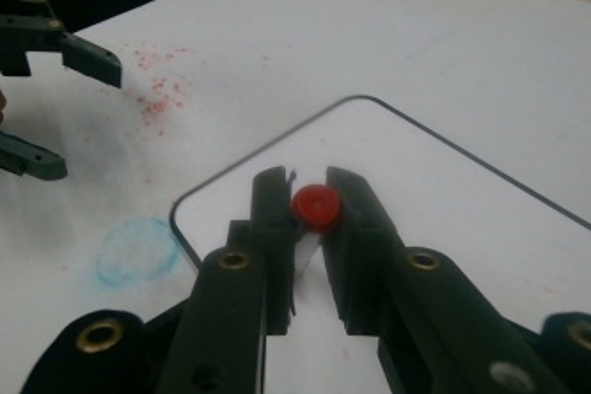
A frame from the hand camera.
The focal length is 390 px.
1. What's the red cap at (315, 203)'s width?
~1.1 cm.
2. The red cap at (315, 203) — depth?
~9.0 cm.
